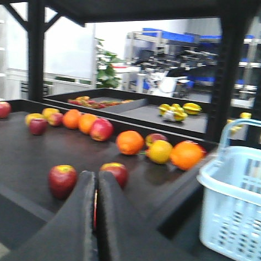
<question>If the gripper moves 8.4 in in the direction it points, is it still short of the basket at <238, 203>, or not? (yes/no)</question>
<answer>Yes</answer>
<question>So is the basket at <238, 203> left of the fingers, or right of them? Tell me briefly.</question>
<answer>To bring the tool in line with the basket at <238, 203>, nudge it right.</answer>
